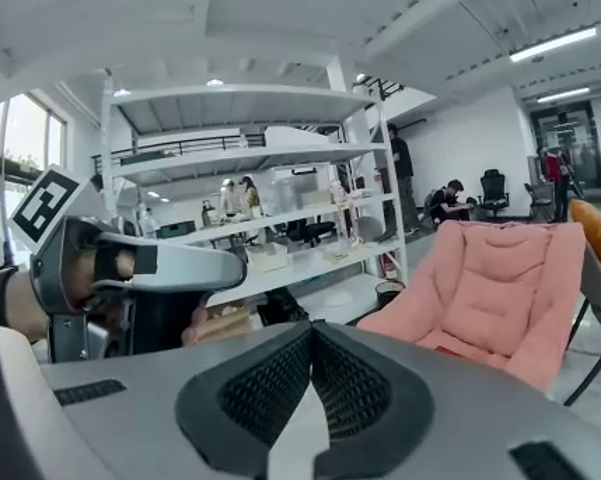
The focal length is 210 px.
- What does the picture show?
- A wide-angle view from a gripper of a bright workshop or office, with metal shelves, a padded chair and several people in the background.
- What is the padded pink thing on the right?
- A cushioned chair
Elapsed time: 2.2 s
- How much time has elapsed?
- 2.2 seconds
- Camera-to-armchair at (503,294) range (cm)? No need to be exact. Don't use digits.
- Sixty-two centimetres.
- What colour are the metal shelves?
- The metal shelves are white.
